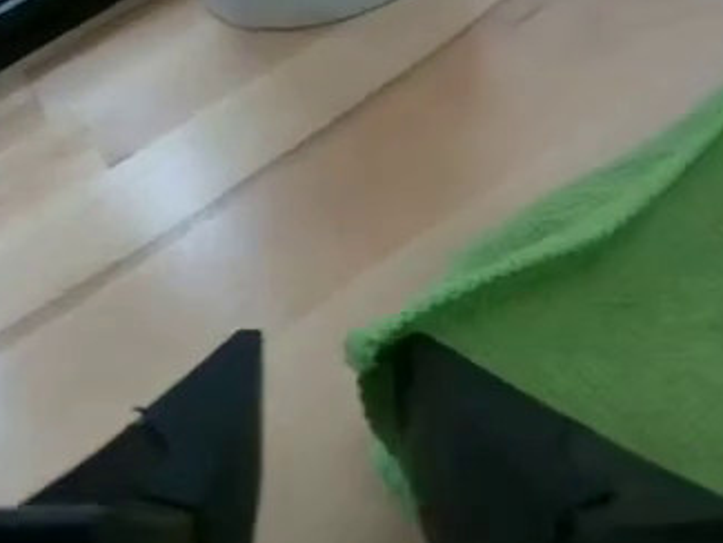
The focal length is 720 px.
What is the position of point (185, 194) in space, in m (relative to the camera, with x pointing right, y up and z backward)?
(-0.050, 0.022, -0.200)

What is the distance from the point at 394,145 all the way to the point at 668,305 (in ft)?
0.273

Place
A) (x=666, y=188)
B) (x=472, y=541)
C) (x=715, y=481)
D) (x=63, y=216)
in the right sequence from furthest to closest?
(x=63, y=216)
(x=666, y=188)
(x=715, y=481)
(x=472, y=541)

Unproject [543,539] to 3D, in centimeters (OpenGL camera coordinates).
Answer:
(1.5, -2.3, -6.5)

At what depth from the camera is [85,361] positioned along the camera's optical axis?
17.0 cm

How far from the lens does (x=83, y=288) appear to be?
18.5 cm

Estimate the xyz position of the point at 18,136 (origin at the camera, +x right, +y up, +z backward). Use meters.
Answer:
(-0.120, 0.047, -0.237)

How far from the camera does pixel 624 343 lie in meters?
0.137

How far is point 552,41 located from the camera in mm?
211

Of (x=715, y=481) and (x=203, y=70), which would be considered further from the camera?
(x=203, y=70)

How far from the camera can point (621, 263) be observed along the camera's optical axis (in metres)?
0.148

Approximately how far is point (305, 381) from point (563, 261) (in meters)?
0.058

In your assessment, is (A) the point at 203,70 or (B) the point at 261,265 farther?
(A) the point at 203,70

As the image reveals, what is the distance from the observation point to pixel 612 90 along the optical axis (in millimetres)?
193

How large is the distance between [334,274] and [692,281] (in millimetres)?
74

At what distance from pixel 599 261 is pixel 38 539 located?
131 millimetres

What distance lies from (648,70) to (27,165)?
0.614ft

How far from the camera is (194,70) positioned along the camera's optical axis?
238 millimetres

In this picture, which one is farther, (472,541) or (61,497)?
(472,541)

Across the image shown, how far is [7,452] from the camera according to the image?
0.158 meters

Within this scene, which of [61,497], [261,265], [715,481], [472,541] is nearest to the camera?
[61,497]

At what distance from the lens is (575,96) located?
0.194 meters

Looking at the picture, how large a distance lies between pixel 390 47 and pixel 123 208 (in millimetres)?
96
